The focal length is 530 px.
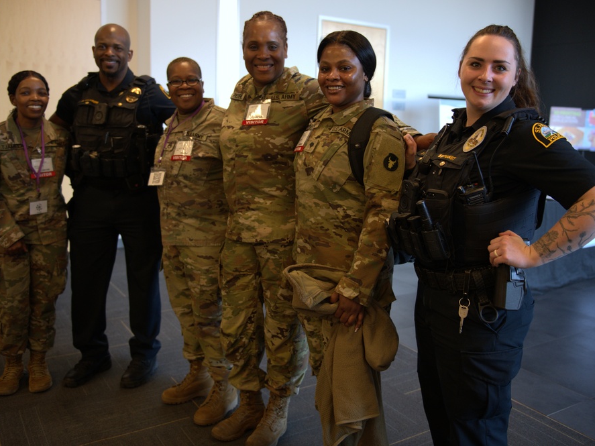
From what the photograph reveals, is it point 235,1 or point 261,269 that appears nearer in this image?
point 261,269

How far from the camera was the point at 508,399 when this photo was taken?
1.43 metres

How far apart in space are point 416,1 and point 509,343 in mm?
7048

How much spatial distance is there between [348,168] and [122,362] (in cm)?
201

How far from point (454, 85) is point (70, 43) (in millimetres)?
5464

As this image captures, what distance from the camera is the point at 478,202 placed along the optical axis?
135cm

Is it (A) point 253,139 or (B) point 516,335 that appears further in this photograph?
(A) point 253,139

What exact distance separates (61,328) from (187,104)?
2064mm

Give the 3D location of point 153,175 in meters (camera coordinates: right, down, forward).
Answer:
(-0.65, -0.22, 2.37)

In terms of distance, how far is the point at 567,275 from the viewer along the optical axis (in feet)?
16.0

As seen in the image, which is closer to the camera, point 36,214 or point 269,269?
point 269,269

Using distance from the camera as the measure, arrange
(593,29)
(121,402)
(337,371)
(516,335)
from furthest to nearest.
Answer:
(593,29) → (121,402) → (337,371) → (516,335)

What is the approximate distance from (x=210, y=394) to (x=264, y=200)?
39.5 inches

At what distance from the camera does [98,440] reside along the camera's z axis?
2.23m

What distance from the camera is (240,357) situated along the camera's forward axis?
7.26 feet

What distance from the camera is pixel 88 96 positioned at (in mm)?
2636

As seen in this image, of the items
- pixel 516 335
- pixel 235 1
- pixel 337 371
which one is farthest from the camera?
pixel 235 1

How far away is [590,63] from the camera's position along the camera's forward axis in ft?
24.6

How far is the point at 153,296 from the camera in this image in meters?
2.75

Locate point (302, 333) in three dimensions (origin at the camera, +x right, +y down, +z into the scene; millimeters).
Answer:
(19, 459, 2178)

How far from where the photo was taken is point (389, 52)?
731 centimetres

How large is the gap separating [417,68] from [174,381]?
20.3 ft

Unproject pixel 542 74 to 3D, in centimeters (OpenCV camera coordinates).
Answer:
(384, -234, 826)
